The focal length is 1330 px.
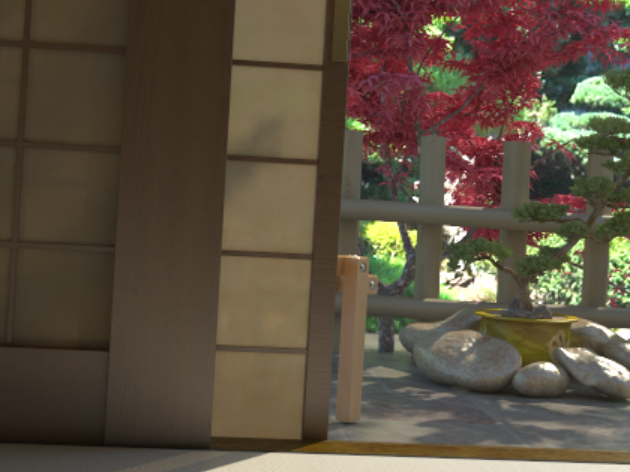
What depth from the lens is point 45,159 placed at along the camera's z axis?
10.9ft

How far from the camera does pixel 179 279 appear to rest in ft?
10.8

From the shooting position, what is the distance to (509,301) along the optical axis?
20.3ft

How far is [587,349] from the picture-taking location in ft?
17.4

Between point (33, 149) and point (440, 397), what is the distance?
7.16 feet

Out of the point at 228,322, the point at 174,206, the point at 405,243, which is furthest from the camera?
the point at 405,243

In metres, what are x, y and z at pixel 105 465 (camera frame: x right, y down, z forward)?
(-0.47, 0.52, 3.05)

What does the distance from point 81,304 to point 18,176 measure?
1.18 ft

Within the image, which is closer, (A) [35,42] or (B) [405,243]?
(A) [35,42]

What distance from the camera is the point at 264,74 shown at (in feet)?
11.4

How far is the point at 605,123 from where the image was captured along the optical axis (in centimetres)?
531

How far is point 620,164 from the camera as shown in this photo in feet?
17.8

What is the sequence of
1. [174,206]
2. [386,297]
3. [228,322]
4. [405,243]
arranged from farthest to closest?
[405,243]
[386,297]
[228,322]
[174,206]

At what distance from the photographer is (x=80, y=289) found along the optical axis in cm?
335

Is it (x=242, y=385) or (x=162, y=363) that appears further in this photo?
(x=242, y=385)

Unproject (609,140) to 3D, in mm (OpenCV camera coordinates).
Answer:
(1227, -400, 5507)

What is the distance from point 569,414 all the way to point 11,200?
2.32 meters

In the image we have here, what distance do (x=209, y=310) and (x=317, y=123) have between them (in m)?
0.59

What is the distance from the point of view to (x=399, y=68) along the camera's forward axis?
7468mm

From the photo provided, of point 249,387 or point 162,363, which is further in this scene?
point 249,387

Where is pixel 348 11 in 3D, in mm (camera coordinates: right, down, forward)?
(88, -585, 3437)

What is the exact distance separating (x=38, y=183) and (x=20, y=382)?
49cm

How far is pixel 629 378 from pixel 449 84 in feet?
16.5
